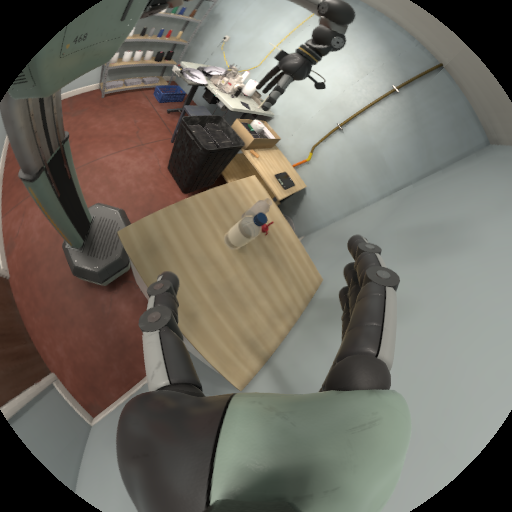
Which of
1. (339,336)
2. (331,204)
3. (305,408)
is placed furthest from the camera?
(331,204)

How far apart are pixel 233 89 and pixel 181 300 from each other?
1.793 meters

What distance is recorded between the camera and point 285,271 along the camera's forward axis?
699 mm

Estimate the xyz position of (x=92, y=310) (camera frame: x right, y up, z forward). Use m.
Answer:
(-1.129, -0.376, 0.837)

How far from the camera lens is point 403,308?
350 millimetres

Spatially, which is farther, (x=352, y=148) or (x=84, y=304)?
(x=352, y=148)

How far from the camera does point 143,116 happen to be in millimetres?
1425

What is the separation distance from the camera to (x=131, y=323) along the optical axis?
988mm

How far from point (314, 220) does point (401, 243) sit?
142.5cm

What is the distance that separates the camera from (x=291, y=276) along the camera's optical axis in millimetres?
710

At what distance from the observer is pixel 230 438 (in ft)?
0.061

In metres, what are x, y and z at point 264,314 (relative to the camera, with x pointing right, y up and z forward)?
(0.029, -0.198, 0.586)

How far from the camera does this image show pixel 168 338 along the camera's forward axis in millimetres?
72

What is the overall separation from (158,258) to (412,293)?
717mm

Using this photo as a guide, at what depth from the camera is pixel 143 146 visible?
1.367m

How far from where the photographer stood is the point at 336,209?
1736mm

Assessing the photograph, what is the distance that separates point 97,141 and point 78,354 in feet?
6.336

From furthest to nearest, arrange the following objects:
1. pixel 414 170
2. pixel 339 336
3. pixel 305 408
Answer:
pixel 414 170 → pixel 339 336 → pixel 305 408

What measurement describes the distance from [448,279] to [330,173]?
5.209 ft

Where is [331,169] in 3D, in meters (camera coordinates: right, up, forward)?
(0.752, 0.862, 1.542)

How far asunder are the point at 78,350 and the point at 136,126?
2.236m

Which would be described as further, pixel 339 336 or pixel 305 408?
pixel 339 336

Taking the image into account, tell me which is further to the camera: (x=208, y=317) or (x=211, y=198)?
(x=211, y=198)
